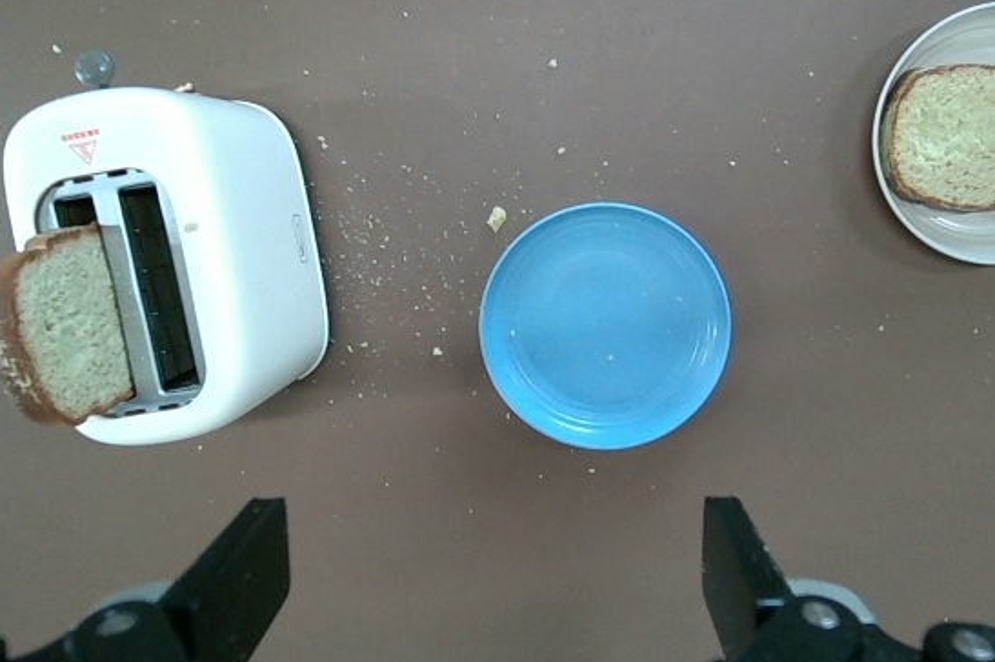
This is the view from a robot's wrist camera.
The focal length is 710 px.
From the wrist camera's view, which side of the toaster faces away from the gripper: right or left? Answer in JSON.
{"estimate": "left"}
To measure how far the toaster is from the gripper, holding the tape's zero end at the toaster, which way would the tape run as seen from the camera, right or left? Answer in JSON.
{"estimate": "right"}
